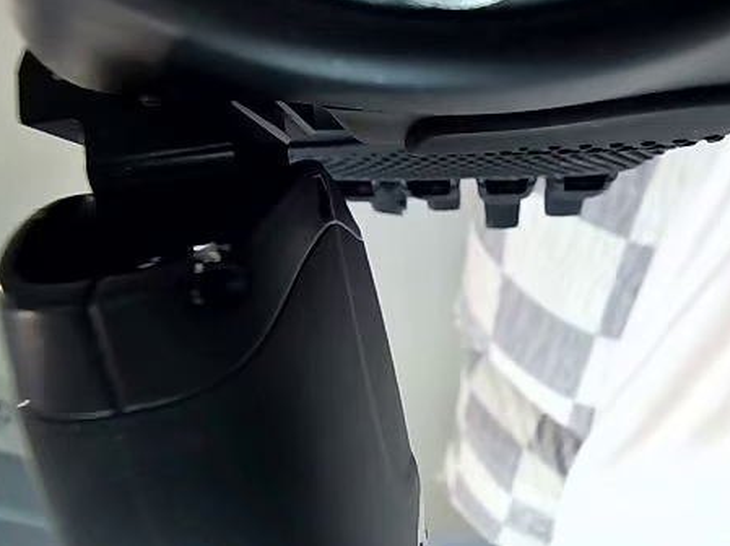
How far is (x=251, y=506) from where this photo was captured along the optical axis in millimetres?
61

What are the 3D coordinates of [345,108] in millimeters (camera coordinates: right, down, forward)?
(-2, -20, 60)

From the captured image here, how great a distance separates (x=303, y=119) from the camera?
7.1 centimetres

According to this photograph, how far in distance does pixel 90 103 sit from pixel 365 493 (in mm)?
67

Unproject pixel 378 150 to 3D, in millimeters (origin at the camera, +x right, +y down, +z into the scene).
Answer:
(2, -21, 82)

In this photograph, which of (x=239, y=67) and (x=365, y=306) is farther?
(x=365, y=306)

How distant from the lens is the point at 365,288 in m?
0.084

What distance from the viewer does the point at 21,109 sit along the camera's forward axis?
0.235ft

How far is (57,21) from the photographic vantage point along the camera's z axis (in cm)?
5.7

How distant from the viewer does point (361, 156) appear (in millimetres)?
85

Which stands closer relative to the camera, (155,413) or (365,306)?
(155,413)

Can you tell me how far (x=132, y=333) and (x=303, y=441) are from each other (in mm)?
24

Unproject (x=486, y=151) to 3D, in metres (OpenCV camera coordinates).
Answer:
(0.020, -0.020, 0.077)

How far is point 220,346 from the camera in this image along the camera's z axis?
54 mm

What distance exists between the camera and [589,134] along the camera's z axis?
6.8cm

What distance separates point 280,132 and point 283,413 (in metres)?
0.037

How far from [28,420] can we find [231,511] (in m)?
0.025

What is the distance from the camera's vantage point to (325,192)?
0.240 feet

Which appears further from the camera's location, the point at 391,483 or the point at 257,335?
the point at 391,483

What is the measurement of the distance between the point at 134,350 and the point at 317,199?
30mm
